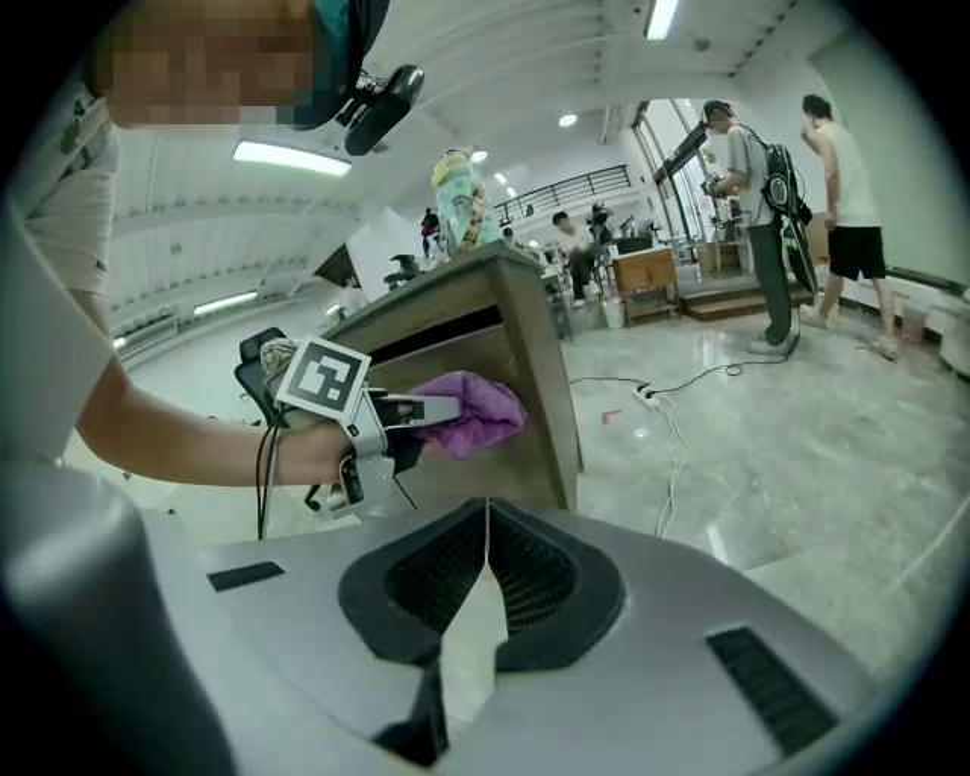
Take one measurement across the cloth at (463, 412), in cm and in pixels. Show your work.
Actual size: about 10.7 cm
Endpoints: (446, 374), (480, 449)
Apparent size = sqrt((480 - 446)^2 + (449 - 374)^2) = 82 px
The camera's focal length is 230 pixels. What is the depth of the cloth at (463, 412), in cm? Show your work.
Depth = focal length * actual size / apparent size = 230 * 10.7 / 82 = 30.0 cm
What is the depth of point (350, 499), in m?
0.183
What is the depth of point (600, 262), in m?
2.535
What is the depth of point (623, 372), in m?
1.424
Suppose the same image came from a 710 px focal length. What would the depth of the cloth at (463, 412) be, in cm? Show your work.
Depth = focal length * actual size / apparent size = 710 * 10.7 / 82 = 92.6 cm
